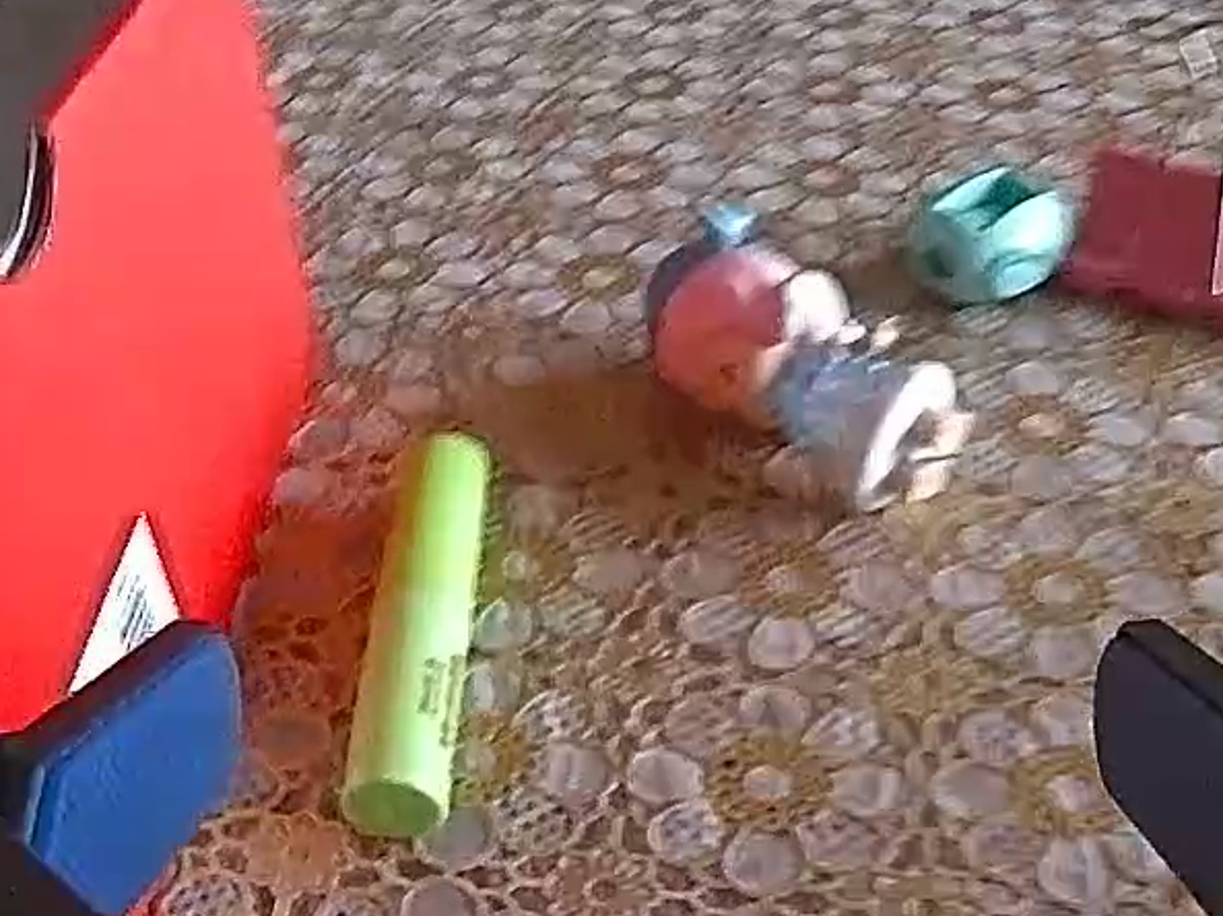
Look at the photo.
(1) Which direction should the red binder clip be nudged, left or right, to bring it sideways toward the teal tape roll in the picture?
a: left b: right
Solution: a: left
(2) Is the horizontal gap from the teal tape roll to the left edge bigger than half the image width?
a: yes b: no
Solution: a: yes
